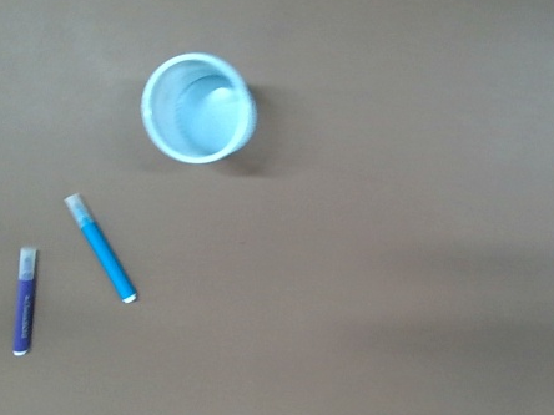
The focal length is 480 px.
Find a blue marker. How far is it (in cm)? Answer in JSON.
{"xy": [87, 226], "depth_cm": 52.6}
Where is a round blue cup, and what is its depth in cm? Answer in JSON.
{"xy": [199, 107], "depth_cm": 49.6}
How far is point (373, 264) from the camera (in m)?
0.541
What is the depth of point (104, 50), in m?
0.486
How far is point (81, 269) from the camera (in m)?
0.547
